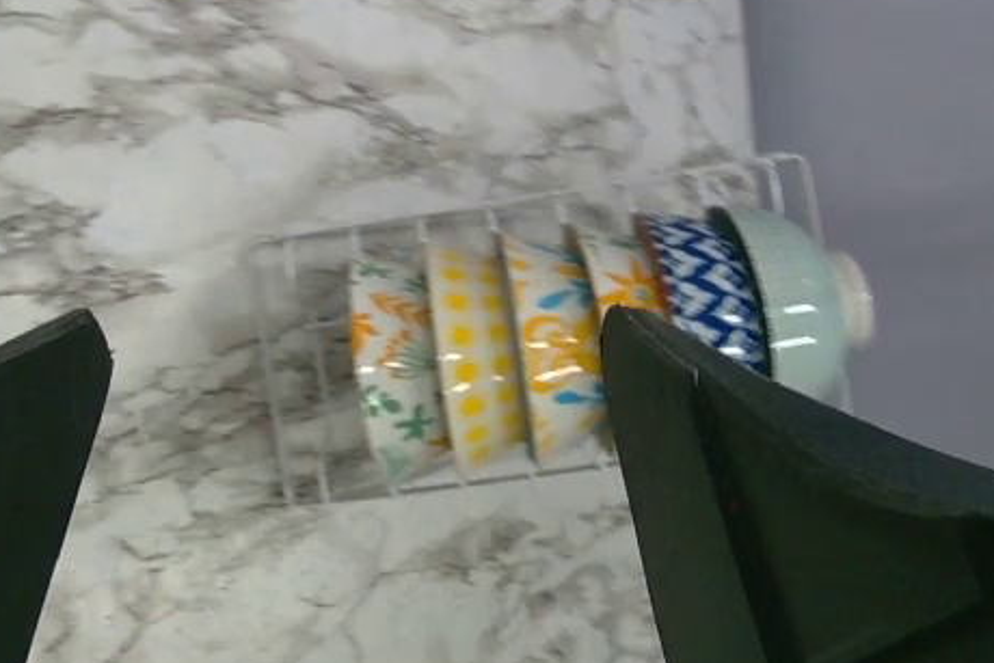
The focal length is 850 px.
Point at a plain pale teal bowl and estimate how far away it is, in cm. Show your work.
Location: (815, 296)
Edges: (772, 213), (838, 376)
Span in the image = √((838 − 772)² + (376 − 213)²) = 176 px
Real span ≈ 8.1 cm
Distance from the camera = focal length × real span ÷ span in the image = 850 × 8.1 ÷ 176 = 39.1 cm
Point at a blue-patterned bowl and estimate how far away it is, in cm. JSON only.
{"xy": [705, 279], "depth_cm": 37.6}
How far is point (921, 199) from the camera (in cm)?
70.2
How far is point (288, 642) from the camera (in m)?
0.478
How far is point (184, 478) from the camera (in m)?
0.458
